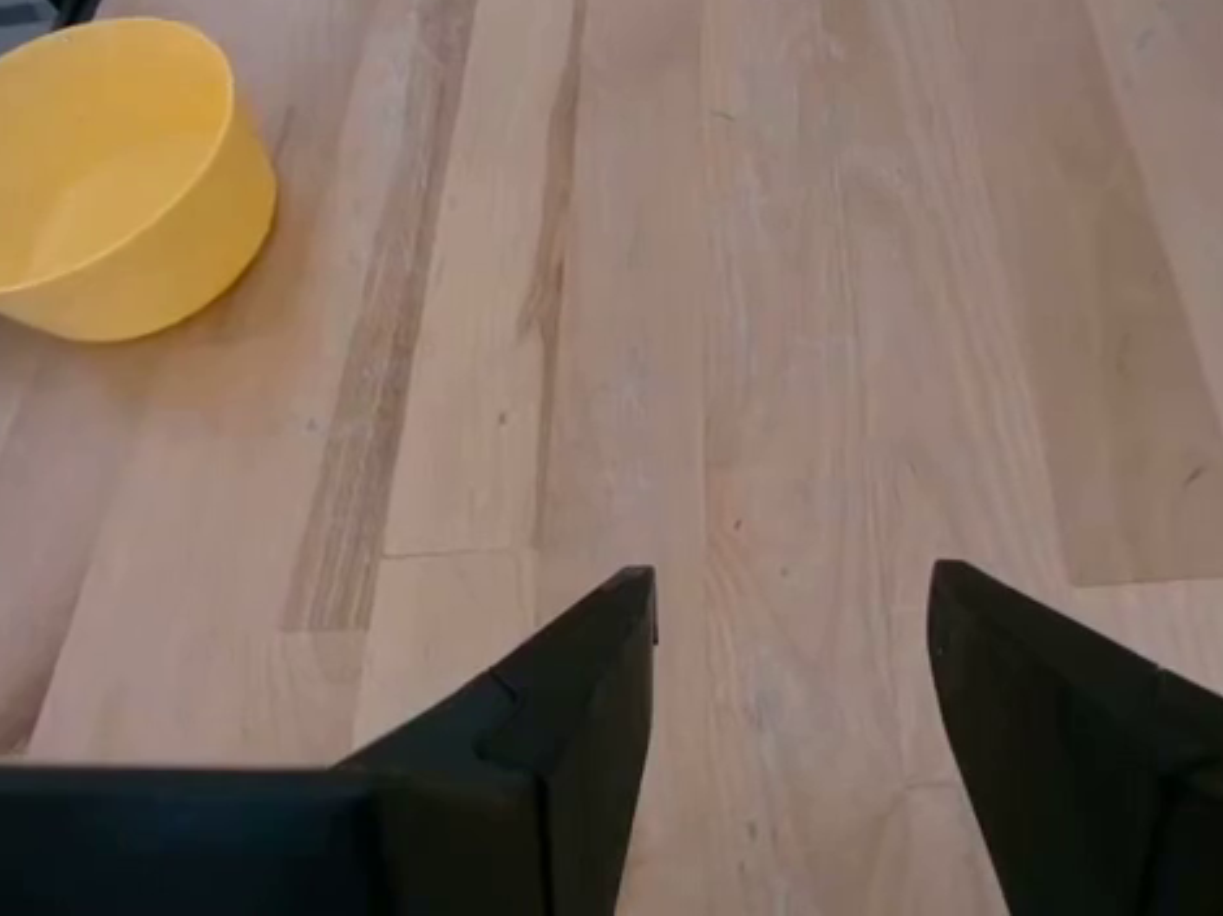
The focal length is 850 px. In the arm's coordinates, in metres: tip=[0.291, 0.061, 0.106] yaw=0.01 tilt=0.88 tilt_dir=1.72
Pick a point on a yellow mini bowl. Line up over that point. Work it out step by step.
Yellow mini bowl: at (71, 204)
Where the gripper would land: (822, 748)
Gap right in the image ≈ -0.269 m
Gap up in the image ≈ 0.200 m
Image right, in the arm's axes = (cos(yaw), sin(yaw)) = (cos(0.01), sin(0.01)) = (1.000, 0.010)
Image up, in the arm's axes = (-sin(yaw), cos(yaw)) = (-0.010, 1.000)
Move = gap right * image right + gap up * image up = -0.269 * (1.000, 0.010) + 0.200 * (-0.010, 1.000) = (-0.271, 0.197) m
New position = tip + move = (0.291, 0.061) + (-0.271, 0.197) = (0.020, 0.258) m
Length of the move = sqrt((-0.271)^2 + 0.197^2) = 0.335 m
Lined up before the move (within 0.02 m)? 0.335 >= 0.02, so no
